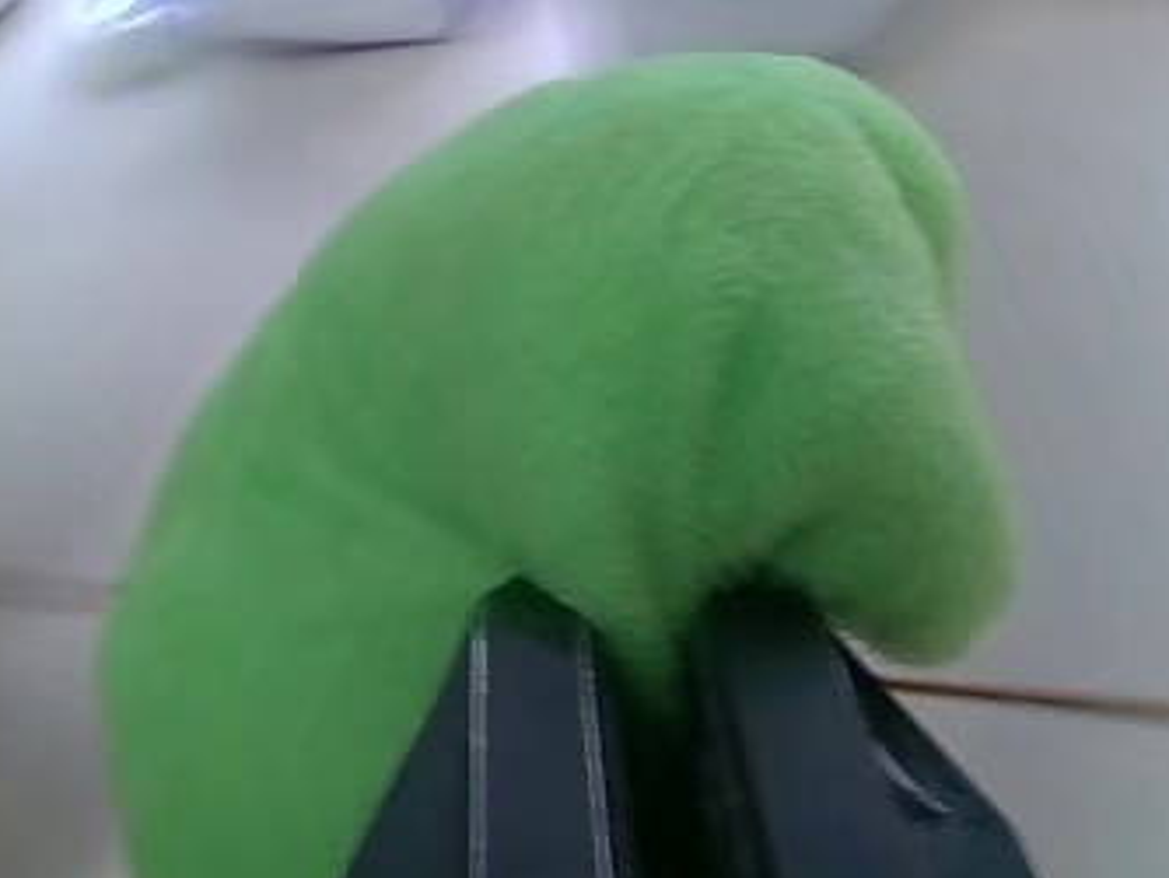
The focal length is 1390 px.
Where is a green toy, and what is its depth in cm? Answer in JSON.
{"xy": [628, 358], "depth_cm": 8.5}
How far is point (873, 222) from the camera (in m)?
0.089
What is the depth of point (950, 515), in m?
0.085
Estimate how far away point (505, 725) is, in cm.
7.5
